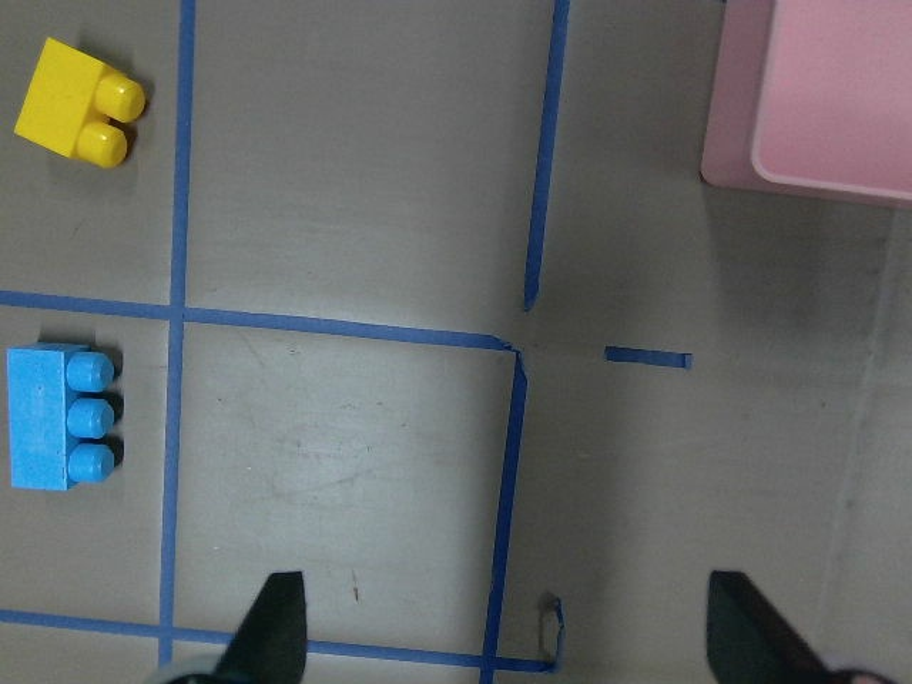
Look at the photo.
Query: Can you see if the yellow block is left of the fingertips? Write 1 for yes and 0 for no.
Result: 1
Query: Looking down the gripper's axis, how far ahead of the tips is the yellow block (inches)? Just the number.
Result: 10.4
